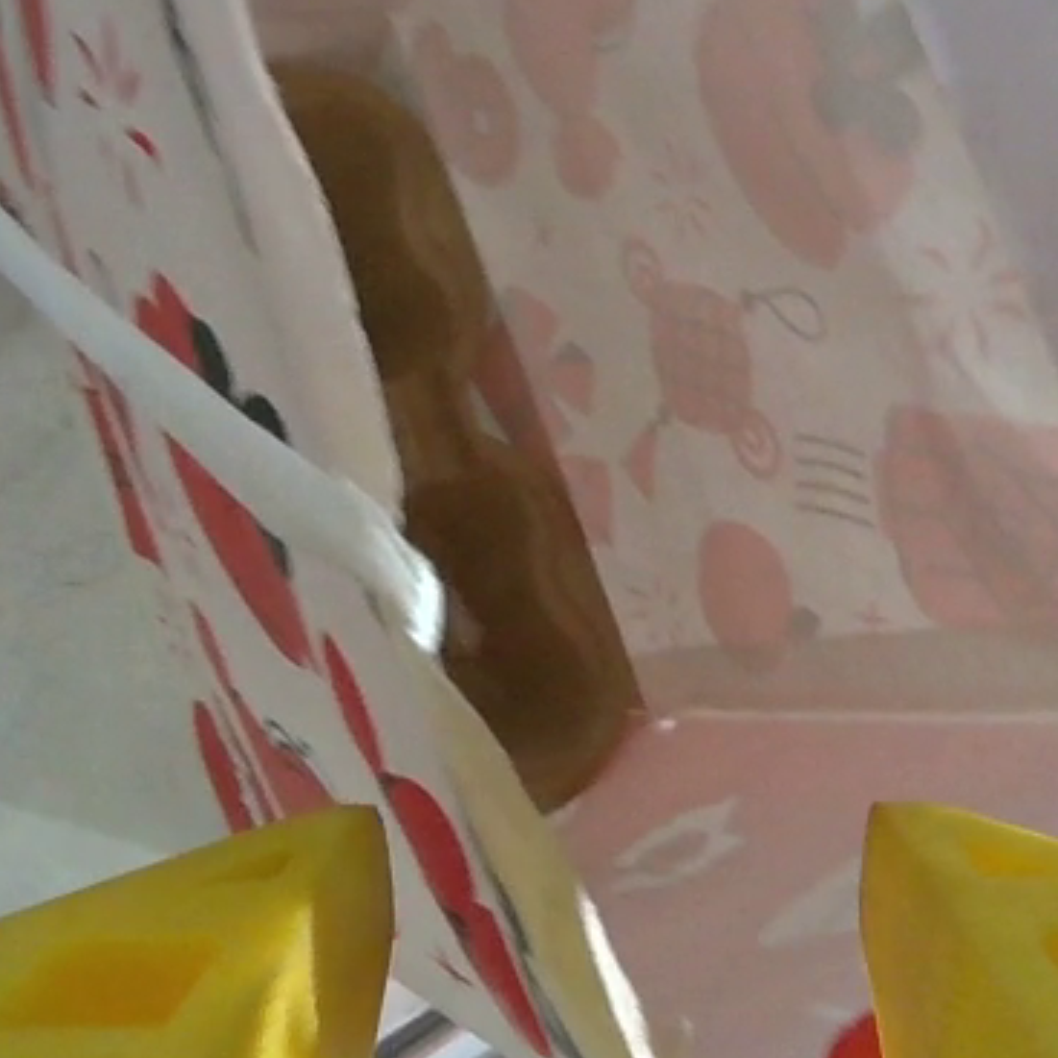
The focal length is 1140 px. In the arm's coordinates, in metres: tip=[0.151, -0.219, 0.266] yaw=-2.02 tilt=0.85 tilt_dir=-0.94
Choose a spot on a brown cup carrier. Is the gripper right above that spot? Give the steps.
Brown cup carrier: at (445, 520)
Where the gripper would land: (188, 788)
Error right in the picture ≈ 0.059 m
Error up in the picture ≈ 0.073 m
Picture right, in the arm's axes = (cos(yaw), sin(yaw)) = (cos(-2.02), sin(-2.02)) = (-0.434, -0.901)
Picture up, in the arm's axes = (-sin(yaw), cos(yaw)) = (0.901, -0.434)
Move = error right × picture right + error up × picture up = 0.059 × (-0.434, -0.901) + 0.073 × (0.901, -0.434) = (0.040, -0.085) m
Goal = tip + move = (0.151, -0.219) + (0.040, -0.085) = (0.191, -0.304) m
Length of the move = √(0.040² + (-0.085)²) = 0.094 m
Lined up (within 0.02 m)? 0.094 ≥ 0.02, so no
